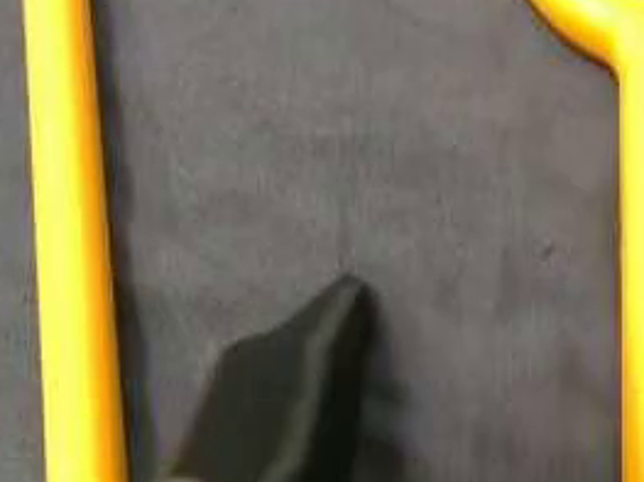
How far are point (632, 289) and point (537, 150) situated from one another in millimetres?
29

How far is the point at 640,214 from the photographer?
137 mm

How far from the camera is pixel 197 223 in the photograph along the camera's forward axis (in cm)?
15.9

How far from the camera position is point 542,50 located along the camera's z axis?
0.514 ft

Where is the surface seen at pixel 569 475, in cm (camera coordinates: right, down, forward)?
(4.4, 3.1, 13.6)

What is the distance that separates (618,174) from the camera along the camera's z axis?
0.485ft

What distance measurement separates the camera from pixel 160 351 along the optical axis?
15.5 cm

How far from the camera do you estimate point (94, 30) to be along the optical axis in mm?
172

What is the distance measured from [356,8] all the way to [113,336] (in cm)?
6.6

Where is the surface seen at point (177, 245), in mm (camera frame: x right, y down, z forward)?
(-26, 1, 159)

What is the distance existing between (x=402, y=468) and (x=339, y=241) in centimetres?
3.5

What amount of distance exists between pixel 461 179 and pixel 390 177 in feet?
0.044

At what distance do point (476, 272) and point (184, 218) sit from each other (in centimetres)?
5.6

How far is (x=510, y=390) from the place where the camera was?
0.142m

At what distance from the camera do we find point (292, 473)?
97mm

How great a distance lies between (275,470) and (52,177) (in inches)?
3.07

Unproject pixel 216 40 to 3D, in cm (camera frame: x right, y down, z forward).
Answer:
(-2.0, -2.9, 16.6)

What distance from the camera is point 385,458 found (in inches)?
5.61
